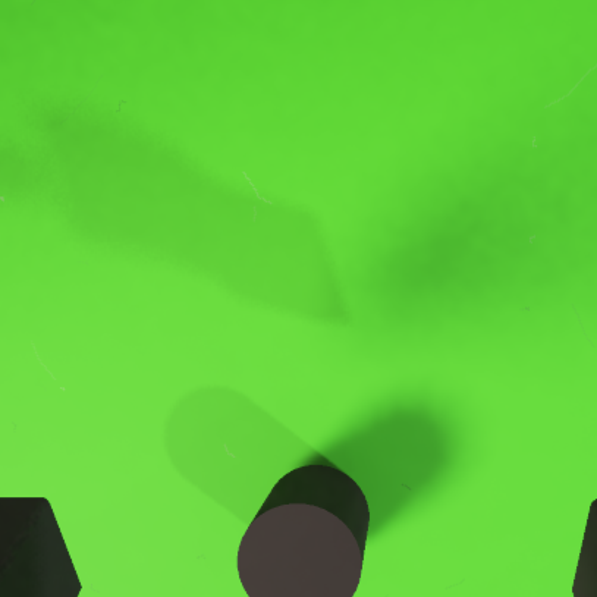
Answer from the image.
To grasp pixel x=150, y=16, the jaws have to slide left.
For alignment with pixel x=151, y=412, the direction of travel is left.
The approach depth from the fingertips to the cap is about 1 inch.
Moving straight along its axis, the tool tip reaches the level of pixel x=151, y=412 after 2 inches.
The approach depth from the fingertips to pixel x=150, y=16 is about 4 inches.
